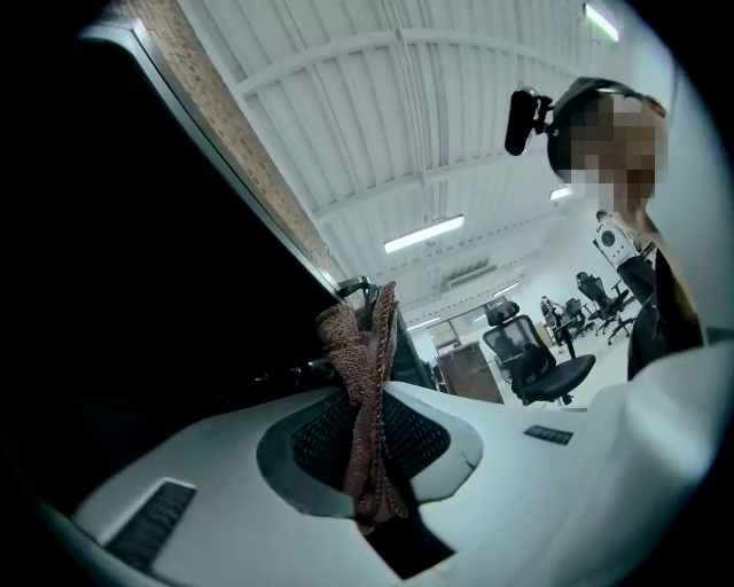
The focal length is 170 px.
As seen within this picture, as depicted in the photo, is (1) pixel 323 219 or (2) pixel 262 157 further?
(1) pixel 323 219

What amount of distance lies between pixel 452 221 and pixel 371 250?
1.262 metres

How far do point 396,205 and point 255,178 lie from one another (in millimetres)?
1746

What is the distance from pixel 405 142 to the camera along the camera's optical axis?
4.847ft

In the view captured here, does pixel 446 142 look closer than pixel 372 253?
Yes

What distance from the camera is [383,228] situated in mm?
2386

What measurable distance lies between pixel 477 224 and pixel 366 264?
6.861ft

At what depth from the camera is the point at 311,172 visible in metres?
1.555

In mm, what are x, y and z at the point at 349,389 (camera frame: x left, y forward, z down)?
(10, 92, 57)

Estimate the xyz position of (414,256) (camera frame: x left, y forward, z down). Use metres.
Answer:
(-0.860, 3.036, -0.630)

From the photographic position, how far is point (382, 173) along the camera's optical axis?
1.743m

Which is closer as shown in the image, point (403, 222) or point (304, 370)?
point (304, 370)

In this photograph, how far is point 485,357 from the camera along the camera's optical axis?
146.0cm

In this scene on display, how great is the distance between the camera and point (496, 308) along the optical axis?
1370 mm

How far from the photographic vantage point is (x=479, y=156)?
64.54 inches

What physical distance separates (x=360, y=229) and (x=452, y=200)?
1381 millimetres

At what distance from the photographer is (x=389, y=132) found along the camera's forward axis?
1.363m
